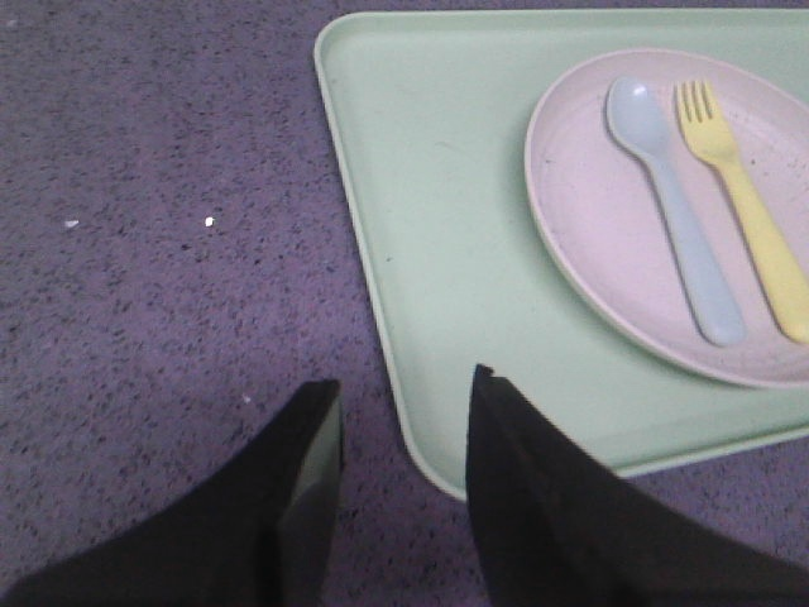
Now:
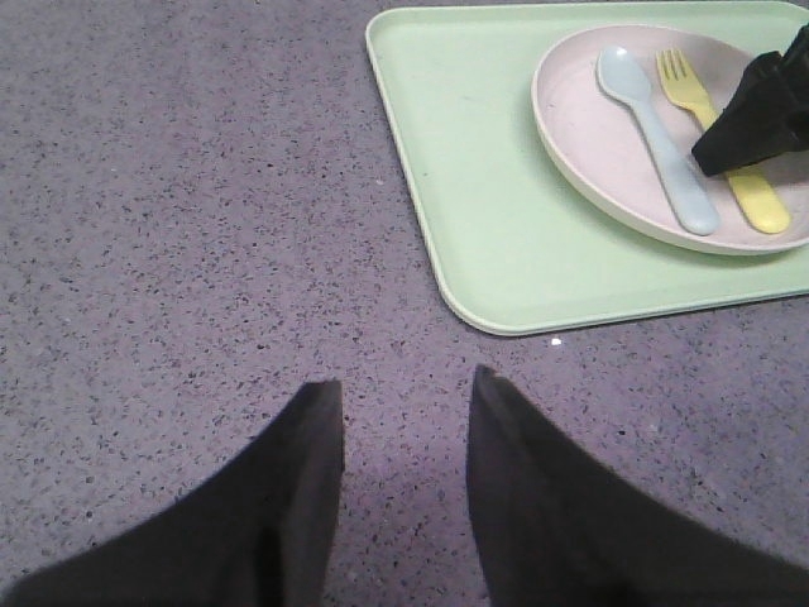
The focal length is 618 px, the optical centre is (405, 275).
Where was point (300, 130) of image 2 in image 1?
[226, 192]
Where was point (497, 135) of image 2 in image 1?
[479, 197]
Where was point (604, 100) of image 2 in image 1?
[613, 151]
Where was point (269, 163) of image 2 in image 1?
[185, 244]
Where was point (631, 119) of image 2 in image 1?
[644, 178]
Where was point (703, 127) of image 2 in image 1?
[729, 190]
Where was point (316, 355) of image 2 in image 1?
hidden
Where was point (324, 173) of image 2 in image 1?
[257, 258]
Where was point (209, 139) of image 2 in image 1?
[102, 208]
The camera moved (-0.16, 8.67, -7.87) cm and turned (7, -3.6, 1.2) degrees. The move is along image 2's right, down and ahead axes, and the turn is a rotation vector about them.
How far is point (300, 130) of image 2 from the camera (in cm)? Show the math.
In image 1: (226, 192)
Lens distortion: small
Without the rotation = (226, 192) rotated by (-7, 3.6, -1.2) degrees = (268, 272)
Shift in y = 272 - 130 = 142 px
Pixels from centre = 272 - 275 = -3 px
Depth = (focal length * move down - pixels from centre * move ahead) / shift = (618 * 8.67 - (-3) * (-7.87)) / 142 = (5358.06 - 23.61) / 142 = 5334.45 / 142 = 37.6 cm
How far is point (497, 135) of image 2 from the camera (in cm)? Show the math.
In image 1: (479, 197)
Lens distortion: small
Without the rotation = (479, 197) rotated by (-7, 3.6, -1.2) degrees = (517, 271)
Shift in y = 271 - 135 = 136 px
Pixels from centre = 271 - 275 = -4 px
Depth = (focal length * move down - pixels from centre * move ahead) / shift = (618 * 8.67 - (-4) * (-7.87)) / 136 = (5358.06 - 31.48) / 136 = 5326.58 / 136 = 39.2 cm
